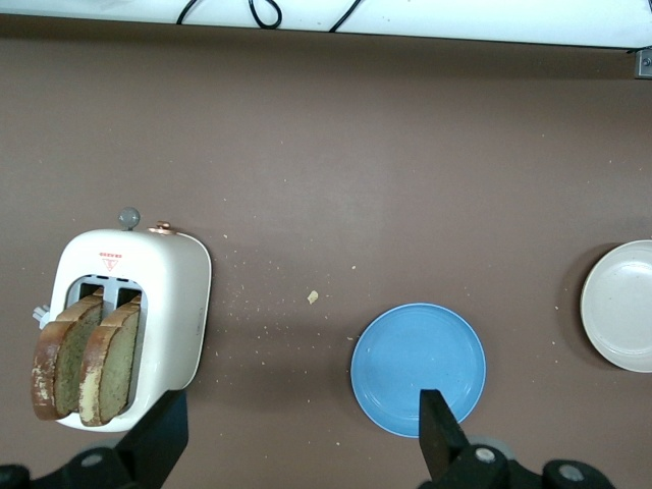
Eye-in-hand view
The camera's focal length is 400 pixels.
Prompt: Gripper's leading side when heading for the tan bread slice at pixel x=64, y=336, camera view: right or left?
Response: left

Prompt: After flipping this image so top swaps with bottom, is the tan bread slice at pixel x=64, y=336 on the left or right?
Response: left

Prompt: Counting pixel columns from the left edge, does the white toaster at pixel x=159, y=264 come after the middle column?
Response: no

